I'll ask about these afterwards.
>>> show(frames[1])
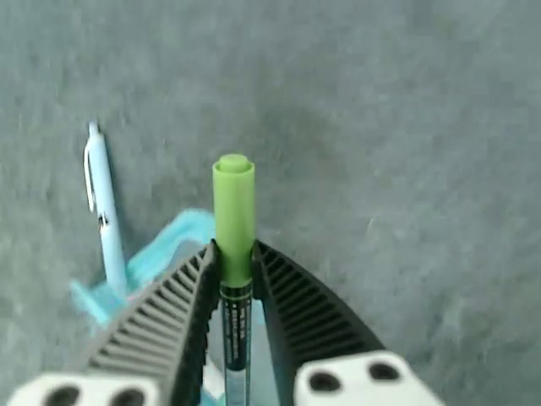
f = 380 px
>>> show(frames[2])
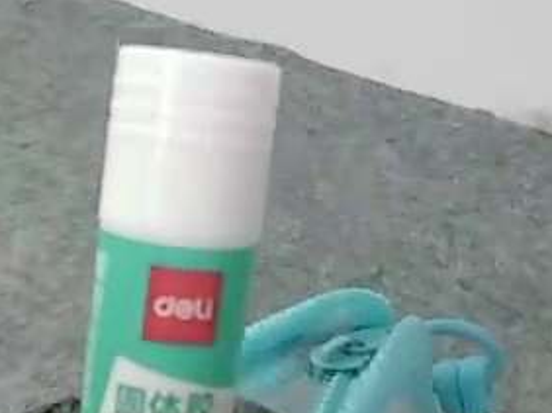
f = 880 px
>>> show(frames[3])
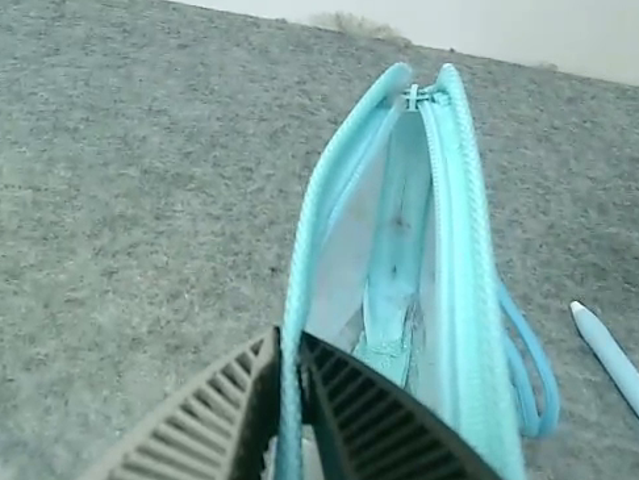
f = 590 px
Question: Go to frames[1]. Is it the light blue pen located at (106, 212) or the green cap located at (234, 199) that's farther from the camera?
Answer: the light blue pen

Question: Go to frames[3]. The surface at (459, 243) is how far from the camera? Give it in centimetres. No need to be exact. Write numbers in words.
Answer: fourteen centimetres

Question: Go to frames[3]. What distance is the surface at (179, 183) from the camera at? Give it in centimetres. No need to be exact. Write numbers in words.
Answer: forty-three centimetres

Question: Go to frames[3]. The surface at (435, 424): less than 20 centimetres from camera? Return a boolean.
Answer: true

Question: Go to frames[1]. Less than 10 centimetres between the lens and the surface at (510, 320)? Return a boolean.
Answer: false

